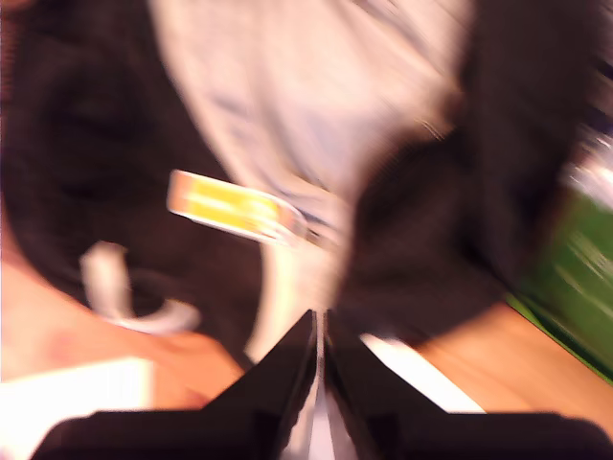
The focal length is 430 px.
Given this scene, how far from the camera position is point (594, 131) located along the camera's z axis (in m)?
0.26

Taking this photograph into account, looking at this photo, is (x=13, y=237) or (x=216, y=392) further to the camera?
(x=13, y=237)

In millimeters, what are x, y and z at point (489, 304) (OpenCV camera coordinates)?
(96, 39, 237)

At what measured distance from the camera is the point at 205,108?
1.018 ft

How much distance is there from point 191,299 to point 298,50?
178mm

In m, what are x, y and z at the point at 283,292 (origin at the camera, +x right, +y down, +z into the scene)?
(-0.021, 0.044, 0.316)

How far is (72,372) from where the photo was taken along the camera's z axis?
30.1 centimetres

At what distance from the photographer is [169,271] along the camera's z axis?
12.45 inches

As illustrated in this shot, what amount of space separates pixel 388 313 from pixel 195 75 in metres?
0.20

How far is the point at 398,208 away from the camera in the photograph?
0.27 meters

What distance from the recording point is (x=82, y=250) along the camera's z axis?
0.33 m

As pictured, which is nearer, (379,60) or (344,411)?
(344,411)

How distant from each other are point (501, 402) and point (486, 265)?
0.320ft

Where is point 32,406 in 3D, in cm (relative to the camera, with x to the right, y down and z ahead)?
(-18.7, 11.6, 28.8)

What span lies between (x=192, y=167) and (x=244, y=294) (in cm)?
10.9

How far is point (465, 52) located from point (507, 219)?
0.10m

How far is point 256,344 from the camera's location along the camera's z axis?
296 millimetres

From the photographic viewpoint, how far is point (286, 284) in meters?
0.32

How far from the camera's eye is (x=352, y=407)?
0.08m

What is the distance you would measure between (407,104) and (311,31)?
0.262ft

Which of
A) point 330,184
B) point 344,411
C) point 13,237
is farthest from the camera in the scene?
point 13,237

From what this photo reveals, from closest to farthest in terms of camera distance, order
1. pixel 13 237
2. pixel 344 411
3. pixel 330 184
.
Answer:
1. pixel 344 411
2. pixel 330 184
3. pixel 13 237

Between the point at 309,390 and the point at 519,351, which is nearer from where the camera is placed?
the point at 309,390
